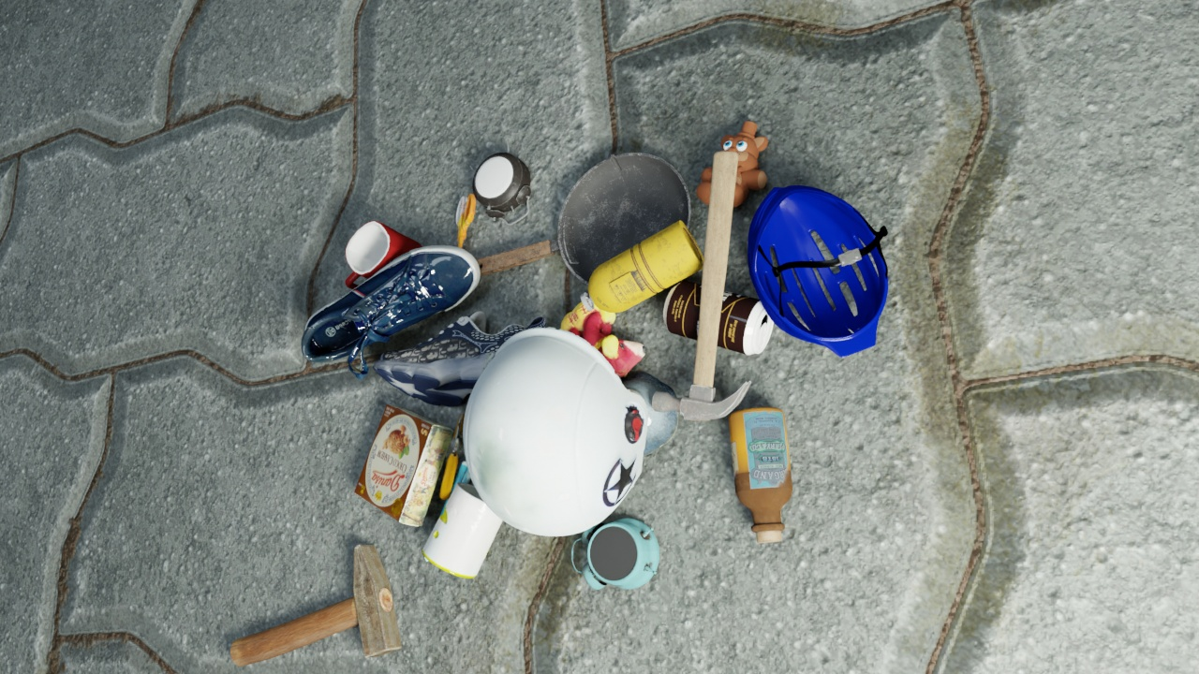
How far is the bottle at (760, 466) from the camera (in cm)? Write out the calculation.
Edges: (756, 407), (770, 542)
True size parallel to the image plane ≈ 16.3 cm
Size in pixels = √((770 - 756)² + (542 - 407)²) = 136 px
Focal length ≈ 860 px
Distance from the camera = focal length · true size / size in pixels = 860 · 16.3 / 136 = 103.1 cm
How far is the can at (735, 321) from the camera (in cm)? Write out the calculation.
Edges: (664, 301), (772, 332)
True size parallel to the image plane ≈ 14.4 cm
Size in pixels = √((772 - 664)² + (332 - 301)²) = 112 px
Distance from the camera = focal length · true size / size in pixels = 860 · 14.4 / 112 = 110.6 cm
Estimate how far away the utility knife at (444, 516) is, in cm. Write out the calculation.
Edges: (467, 469), (427, 560)
True size parallel to the image plane ≈ 14.4 cm
Size in pixels = √((467 - 427)² + (560 - 469)²) = 99 px
Distance from the camera = focal length · true size / size in pixels = 860 · 14.4 / 99 = 125.1 cm
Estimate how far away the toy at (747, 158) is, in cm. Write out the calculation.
Edges: (751, 120), (704, 204)
True size parallel to the image plane ≈ 12.8 cm
Size in pixels = √((751 - 704)² + (204 - 120)²) = 96 px
Distance from the camera = focal length · true size / size in pixels = 860 · 12.8 / 96 = 114.7 cm
